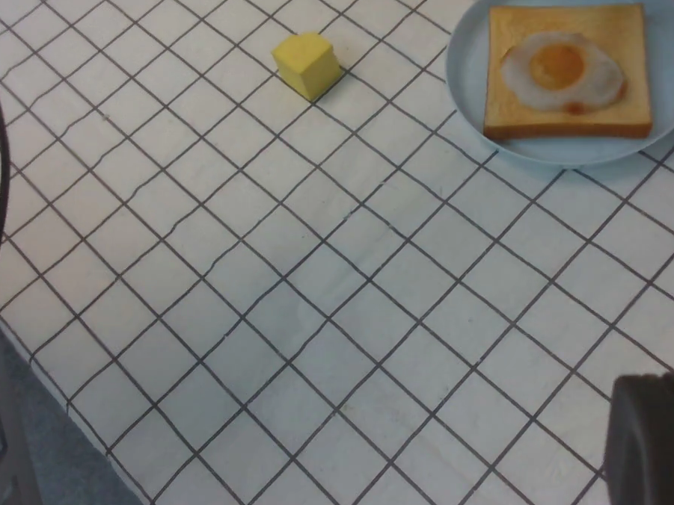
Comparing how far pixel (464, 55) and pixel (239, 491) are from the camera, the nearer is pixel (239, 491).
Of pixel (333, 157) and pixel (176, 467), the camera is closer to pixel (176, 467).
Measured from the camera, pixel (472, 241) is 48.3 centimetres away.
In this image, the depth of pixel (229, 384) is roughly 47.6 centimetres.
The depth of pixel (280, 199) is 53.6 centimetres.
